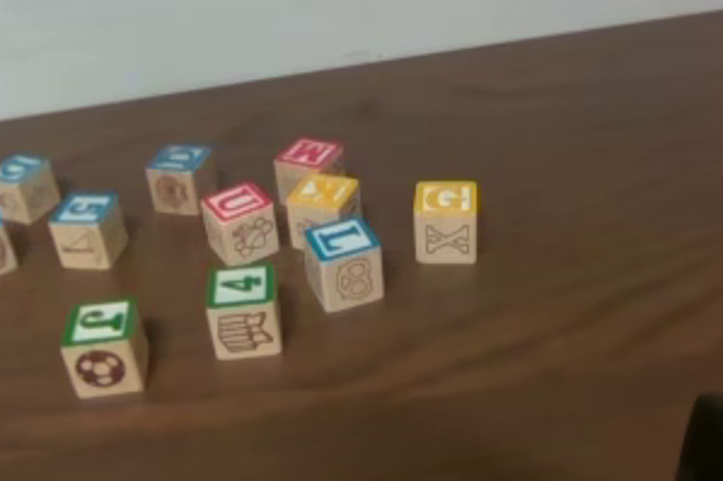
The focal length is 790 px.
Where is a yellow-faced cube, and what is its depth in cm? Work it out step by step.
Pixel: (448, 199)
Edges: (447, 182), (447, 262)
Apparent size = 262 - 182 = 80 px
Real size ≈ 4.0 cm
Distance from the camera = focal length × real size / apparent size = 790 × 4.0 / 80 = 39.5 cm
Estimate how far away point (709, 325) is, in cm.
33.6
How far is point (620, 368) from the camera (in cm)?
32.1
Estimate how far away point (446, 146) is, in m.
0.498
